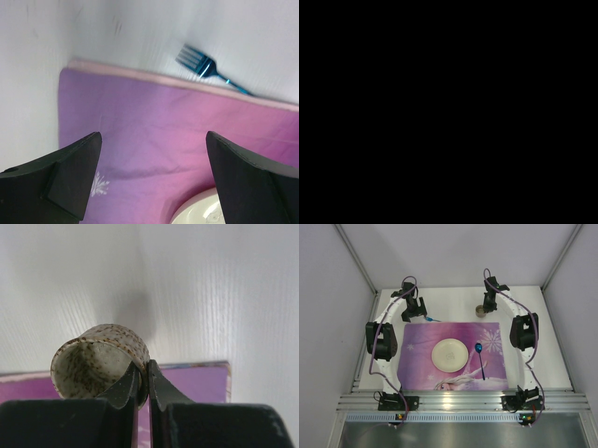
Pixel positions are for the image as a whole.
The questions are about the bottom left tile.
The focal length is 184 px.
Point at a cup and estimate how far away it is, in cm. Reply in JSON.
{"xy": [100, 350], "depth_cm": 16.0}
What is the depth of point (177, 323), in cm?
18.9
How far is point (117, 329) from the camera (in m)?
0.137
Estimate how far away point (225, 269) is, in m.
0.164
